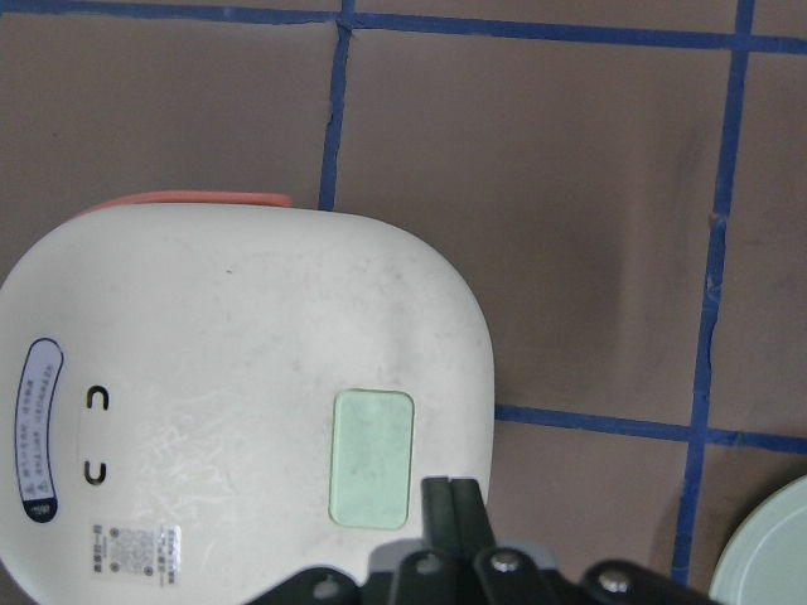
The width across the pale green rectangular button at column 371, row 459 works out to 2.5 centimetres.
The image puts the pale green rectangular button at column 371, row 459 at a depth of 18.8 centimetres.
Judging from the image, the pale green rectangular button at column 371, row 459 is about 4.4 centimetres long.
